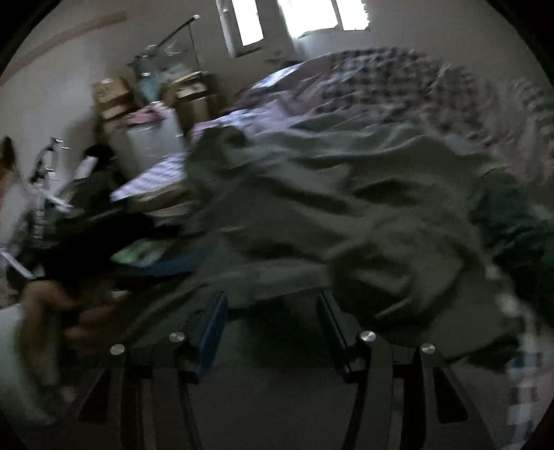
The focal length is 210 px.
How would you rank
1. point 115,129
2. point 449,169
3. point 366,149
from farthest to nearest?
point 115,129
point 366,149
point 449,169

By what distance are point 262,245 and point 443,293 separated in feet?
0.706

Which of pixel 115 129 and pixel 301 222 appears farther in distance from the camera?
pixel 115 129

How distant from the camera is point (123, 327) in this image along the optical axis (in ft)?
0.602

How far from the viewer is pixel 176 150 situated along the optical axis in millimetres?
1203

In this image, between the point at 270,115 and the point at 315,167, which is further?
the point at 270,115

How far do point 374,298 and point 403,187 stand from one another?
0.217 meters

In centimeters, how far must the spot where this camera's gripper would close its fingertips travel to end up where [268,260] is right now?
11.4

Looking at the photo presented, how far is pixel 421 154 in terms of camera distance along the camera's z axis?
32.6 cm

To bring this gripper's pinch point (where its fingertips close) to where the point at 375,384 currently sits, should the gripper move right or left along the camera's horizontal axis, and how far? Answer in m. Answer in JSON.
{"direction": "right", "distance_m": 0.031}

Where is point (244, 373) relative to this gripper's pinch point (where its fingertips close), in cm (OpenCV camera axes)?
(-2.3, 6.8, 1.4)

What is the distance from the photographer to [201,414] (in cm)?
11.8

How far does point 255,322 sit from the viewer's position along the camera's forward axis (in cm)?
18.1

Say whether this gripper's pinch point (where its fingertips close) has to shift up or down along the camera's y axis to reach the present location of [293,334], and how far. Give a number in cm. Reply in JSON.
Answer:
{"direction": "down", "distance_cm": 4.4}

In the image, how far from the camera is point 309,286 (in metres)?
0.202

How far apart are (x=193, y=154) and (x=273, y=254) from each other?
0.261 m

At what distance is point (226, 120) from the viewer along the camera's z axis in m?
0.754

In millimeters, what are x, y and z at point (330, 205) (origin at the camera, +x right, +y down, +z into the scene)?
(82, -50, 296)

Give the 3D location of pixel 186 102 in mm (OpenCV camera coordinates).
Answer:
(-585, -928, 1142)

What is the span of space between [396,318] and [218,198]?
0.270 meters

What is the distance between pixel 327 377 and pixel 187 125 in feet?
4.998

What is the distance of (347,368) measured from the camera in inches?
2.47

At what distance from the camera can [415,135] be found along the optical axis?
1.419 ft

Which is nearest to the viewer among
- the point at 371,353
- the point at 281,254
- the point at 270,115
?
the point at 371,353

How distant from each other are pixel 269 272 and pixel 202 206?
0.514 feet

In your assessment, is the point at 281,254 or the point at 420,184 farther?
the point at 420,184

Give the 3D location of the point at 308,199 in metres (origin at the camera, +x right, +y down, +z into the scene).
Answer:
(0.050, -0.057, 0.300)
